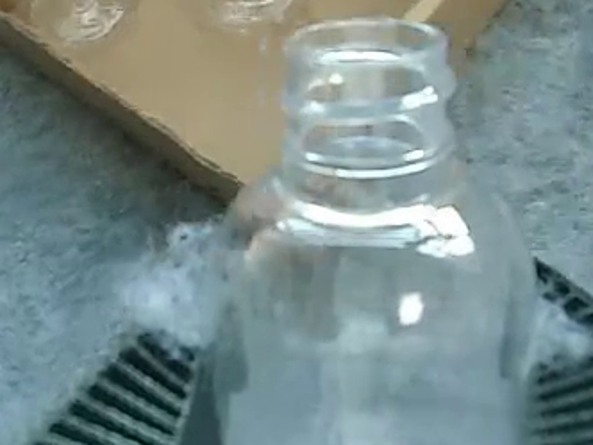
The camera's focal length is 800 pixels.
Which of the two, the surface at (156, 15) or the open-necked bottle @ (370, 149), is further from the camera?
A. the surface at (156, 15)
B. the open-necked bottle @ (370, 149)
A
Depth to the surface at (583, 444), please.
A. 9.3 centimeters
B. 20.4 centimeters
A
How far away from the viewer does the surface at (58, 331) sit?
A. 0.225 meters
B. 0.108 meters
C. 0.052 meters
A
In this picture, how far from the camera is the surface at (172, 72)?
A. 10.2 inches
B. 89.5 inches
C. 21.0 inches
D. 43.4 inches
A
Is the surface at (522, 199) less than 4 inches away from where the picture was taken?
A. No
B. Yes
A
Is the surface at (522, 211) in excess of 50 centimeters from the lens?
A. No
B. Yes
A
